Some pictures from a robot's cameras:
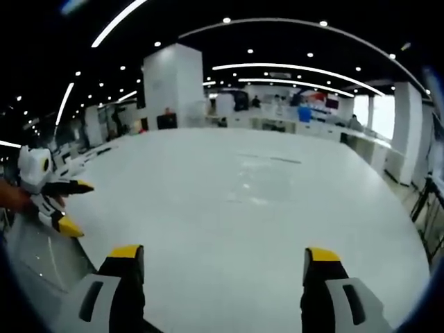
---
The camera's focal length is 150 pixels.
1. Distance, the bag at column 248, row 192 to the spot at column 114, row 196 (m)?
0.375 meters
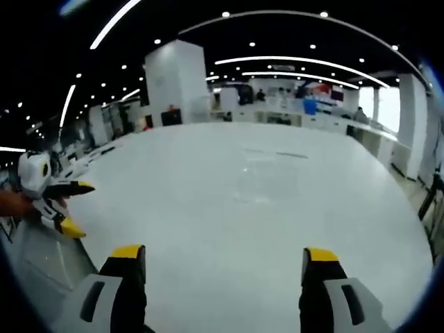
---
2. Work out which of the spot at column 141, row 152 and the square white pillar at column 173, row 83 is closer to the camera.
The spot at column 141, row 152
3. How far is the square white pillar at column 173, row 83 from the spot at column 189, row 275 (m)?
2.918 meters
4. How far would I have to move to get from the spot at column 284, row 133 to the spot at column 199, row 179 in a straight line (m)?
0.626 meters
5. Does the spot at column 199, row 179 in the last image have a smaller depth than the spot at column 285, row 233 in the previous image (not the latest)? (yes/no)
No
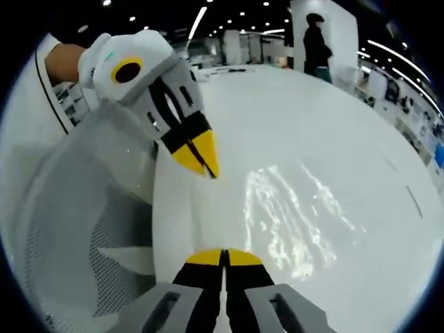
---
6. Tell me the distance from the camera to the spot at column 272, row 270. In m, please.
0.131 meters
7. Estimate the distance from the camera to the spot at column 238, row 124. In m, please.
0.325 meters
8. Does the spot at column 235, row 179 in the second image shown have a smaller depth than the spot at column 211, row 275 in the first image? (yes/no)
No
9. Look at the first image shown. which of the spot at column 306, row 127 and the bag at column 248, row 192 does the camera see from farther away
The spot at column 306, row 127
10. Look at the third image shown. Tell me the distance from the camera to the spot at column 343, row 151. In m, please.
0.242 meters
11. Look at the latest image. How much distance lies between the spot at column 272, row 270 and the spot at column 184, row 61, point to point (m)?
0.240 meters
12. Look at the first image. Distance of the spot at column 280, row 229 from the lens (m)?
0.238 meters
